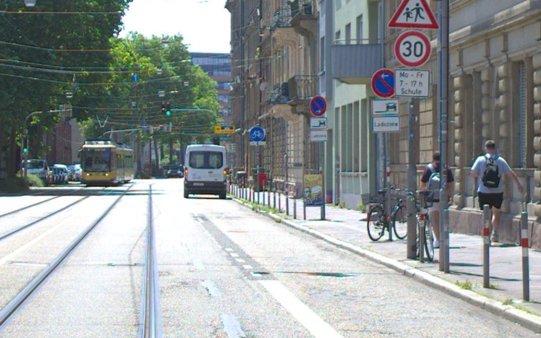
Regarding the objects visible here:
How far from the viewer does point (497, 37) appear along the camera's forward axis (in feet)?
127

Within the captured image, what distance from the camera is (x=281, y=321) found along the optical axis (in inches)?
729

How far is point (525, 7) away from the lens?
118 feet

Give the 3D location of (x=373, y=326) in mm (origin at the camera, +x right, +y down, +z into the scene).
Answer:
(997, 1504, 18381)

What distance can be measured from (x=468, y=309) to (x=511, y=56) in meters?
17.3

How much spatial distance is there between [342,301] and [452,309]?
4.57 ft

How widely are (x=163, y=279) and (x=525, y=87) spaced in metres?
13.0

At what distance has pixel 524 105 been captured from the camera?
35887mm

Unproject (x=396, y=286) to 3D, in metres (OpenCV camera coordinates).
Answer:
(1.63, 1.50, 24.51)

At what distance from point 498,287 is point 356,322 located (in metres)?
4.97

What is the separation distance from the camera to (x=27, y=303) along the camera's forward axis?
2044 cm

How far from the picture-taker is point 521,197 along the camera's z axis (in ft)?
117

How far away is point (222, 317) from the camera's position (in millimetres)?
18724

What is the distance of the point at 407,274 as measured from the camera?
27008mm

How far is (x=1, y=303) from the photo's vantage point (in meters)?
20.0

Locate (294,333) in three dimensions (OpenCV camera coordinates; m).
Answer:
(0.22, 1.48, 17.21)

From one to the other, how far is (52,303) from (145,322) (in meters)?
2.46

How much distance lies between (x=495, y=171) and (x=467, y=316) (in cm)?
1500
